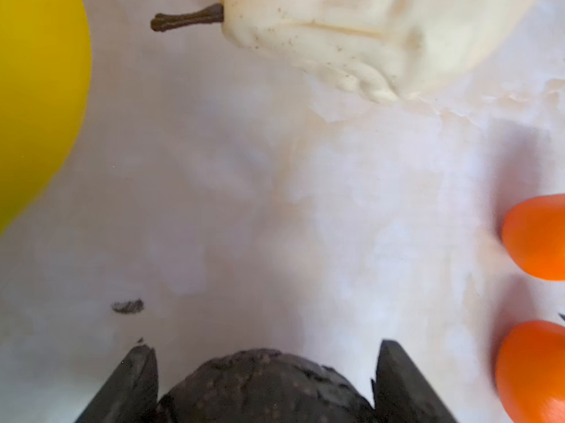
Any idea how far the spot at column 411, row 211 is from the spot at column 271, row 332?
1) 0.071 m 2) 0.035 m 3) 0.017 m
1
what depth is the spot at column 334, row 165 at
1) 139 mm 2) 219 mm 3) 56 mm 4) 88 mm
1
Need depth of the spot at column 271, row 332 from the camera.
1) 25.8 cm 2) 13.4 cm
2
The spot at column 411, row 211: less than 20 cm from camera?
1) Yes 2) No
1
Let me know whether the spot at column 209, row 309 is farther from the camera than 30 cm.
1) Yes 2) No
2
